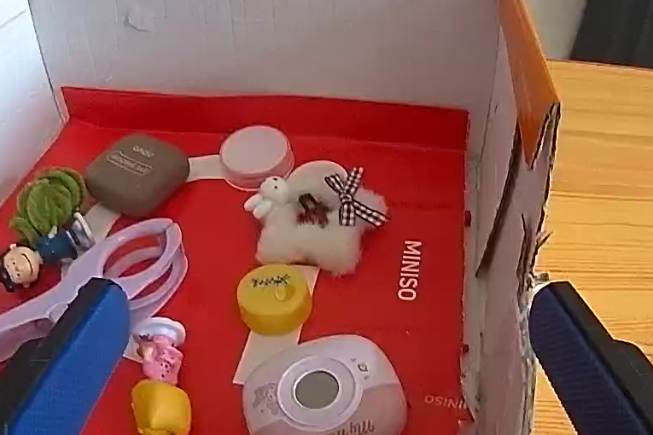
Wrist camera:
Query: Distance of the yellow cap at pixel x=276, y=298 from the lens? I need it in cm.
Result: 20.1 cm
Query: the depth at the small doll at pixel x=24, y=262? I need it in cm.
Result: 20.8 cm
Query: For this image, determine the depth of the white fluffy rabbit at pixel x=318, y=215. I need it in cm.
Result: 23.8 cm
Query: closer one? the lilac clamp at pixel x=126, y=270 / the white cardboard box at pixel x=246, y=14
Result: The lilac clamp
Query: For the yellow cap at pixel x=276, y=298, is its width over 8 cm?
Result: No
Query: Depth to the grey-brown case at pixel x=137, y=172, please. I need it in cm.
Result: 25.8 cm
